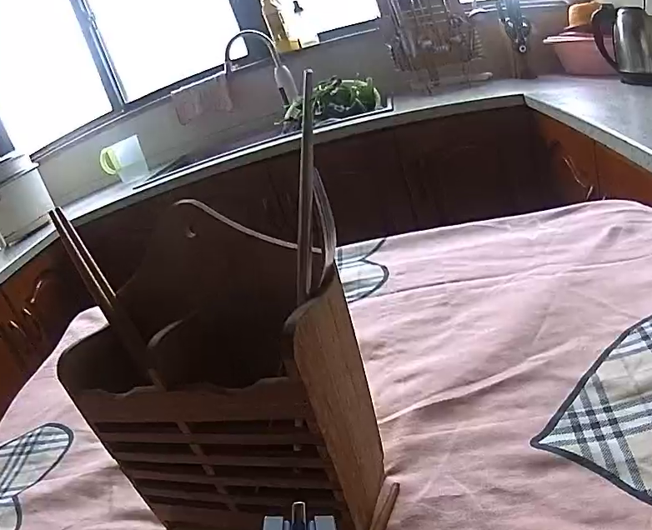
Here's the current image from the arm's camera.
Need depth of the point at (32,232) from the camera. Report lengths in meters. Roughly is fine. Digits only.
1.6
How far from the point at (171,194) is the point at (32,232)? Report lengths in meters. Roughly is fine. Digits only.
0.6
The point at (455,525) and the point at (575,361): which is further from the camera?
point at (575,361)
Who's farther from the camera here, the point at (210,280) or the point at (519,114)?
point at (519,114)
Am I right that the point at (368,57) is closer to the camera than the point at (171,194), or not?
No
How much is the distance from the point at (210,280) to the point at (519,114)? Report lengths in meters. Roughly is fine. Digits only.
1.2
